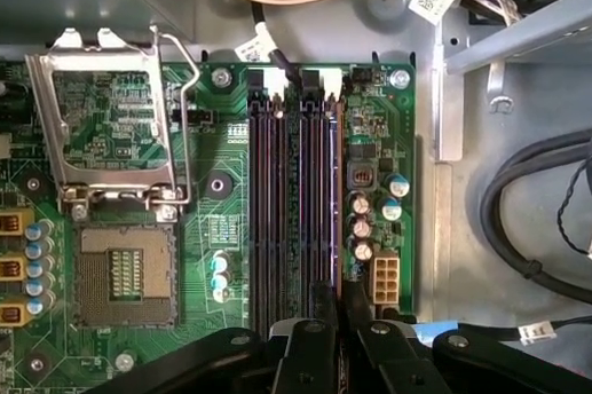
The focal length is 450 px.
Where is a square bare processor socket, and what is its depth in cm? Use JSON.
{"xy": [124, 270], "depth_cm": 18.5}
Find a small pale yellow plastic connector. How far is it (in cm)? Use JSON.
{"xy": [383, 278], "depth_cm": 17.7}
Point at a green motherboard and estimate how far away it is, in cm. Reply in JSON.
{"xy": [394, 133], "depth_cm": 18.6}
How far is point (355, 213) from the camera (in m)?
0.178
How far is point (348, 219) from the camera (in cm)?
17.9
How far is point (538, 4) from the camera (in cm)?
16.5
